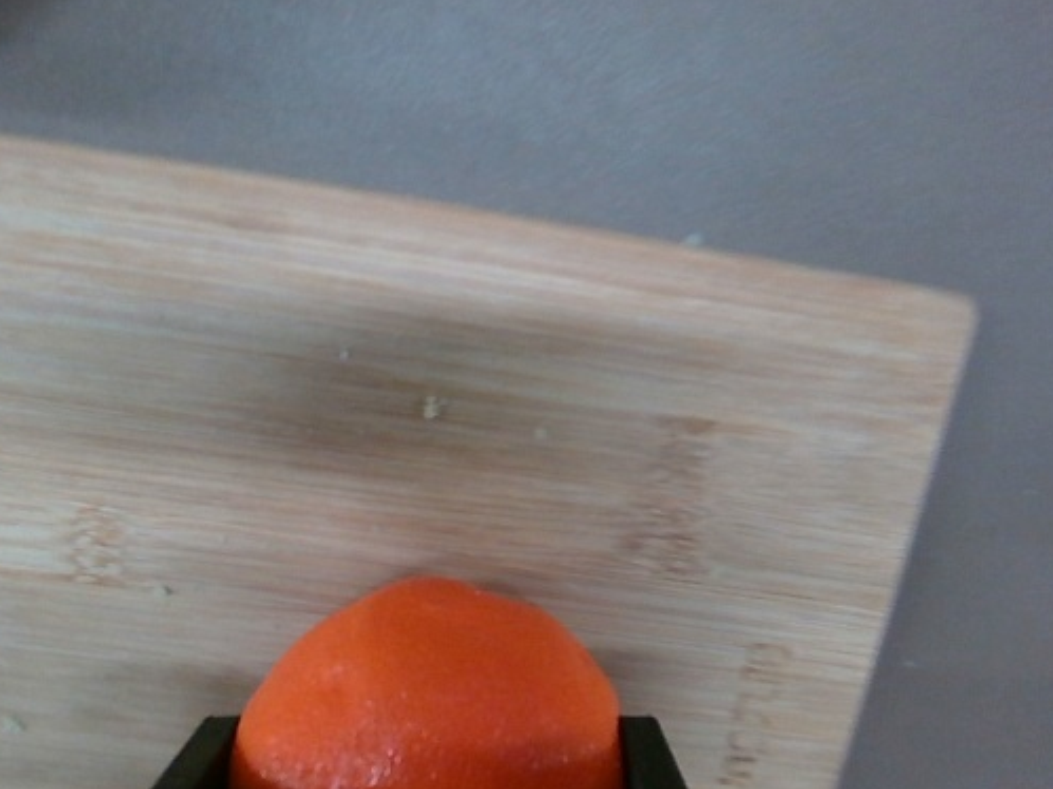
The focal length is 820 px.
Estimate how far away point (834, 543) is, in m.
0.183
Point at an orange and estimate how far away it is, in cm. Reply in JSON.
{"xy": [429, 783], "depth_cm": 12.4}
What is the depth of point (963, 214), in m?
0.181
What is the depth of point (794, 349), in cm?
17.2
